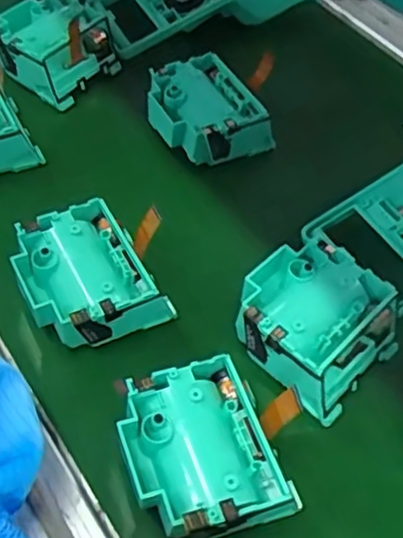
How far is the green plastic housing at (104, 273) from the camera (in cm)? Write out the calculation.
Edges: (69, 207), (115, 340)
Real span ≈ 8.0 cm
Span in the image = √((115 - 69)² + (340 - 207)²) = 141 px
Focal length ≈ 640 px
Depth = focal length · real span / span in the image = 640 · 8.0 / 141 = 36.3 cm
